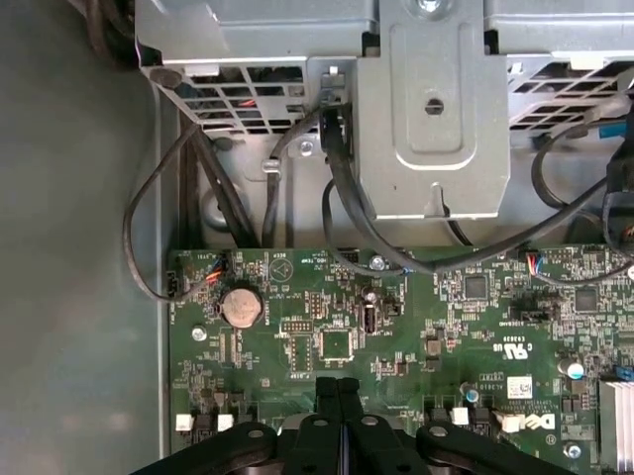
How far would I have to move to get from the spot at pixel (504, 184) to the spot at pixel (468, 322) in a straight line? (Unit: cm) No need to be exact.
I get 10 centimetres.
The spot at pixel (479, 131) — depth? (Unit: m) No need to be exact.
Maybe 0.13 metres.
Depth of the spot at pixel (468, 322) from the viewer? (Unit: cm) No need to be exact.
The camera is 21 centimetres from the spot at pixel (468, 322).
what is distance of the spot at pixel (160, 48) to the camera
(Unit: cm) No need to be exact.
Approximately 13 centimetres.
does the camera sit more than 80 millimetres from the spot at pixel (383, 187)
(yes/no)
Yes
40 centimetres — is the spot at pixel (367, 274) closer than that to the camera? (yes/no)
Yes
